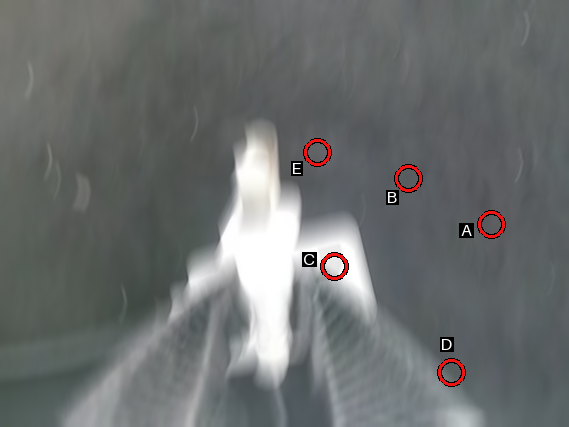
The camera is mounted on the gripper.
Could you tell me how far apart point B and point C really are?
A string stretched from point B to point C would measure 1.7 inches.

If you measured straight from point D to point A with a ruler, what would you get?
In the real scene, point D and point A are separated by 1.9 inches, point to point.

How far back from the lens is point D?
The picture puts point D at a depth of 6.2 inches.

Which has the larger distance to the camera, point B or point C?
Of the two, point B and point C, the farther is point B.

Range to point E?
The camera's distance to point E comes out to 6.4 inches.

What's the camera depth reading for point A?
From the viewpoint of this photo, point A is 6.4 inches away.

